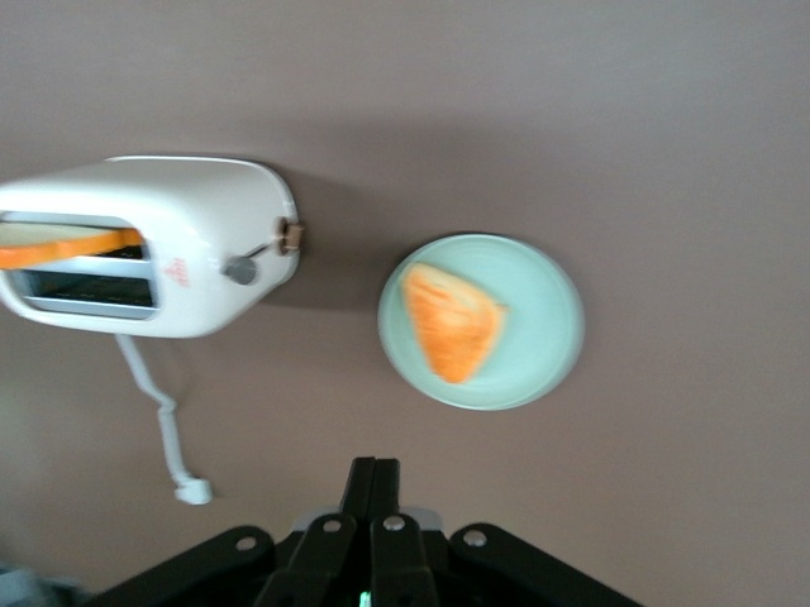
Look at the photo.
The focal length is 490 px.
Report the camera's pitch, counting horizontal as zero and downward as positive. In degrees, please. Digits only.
64
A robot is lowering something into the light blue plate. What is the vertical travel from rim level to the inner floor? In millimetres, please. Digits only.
10
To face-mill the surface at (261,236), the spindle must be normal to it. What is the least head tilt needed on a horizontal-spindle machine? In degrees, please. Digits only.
0
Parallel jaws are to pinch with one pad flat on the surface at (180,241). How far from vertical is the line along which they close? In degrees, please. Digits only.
7
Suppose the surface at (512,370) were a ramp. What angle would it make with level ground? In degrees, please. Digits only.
5
